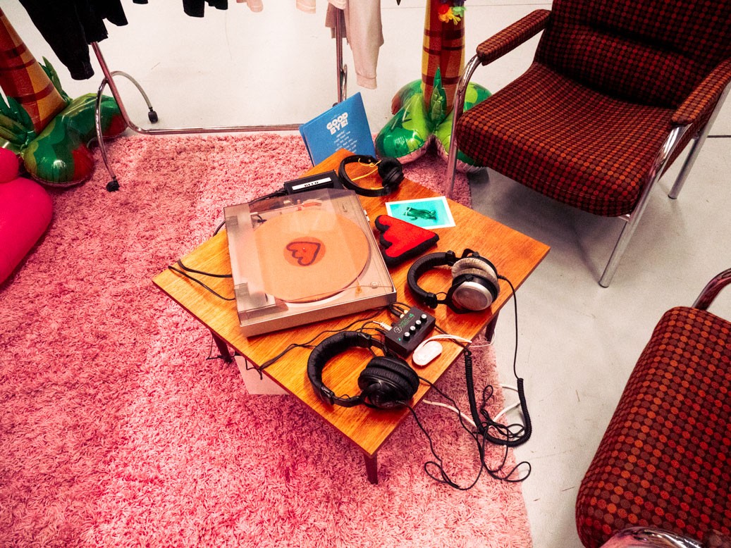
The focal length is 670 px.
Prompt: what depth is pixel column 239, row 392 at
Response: Roughly 1.9 m.

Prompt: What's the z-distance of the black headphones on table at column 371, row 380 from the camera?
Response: 1.3 m or so.

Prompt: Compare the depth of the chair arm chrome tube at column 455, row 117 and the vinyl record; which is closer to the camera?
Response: The vinyl record is nearer the lens.

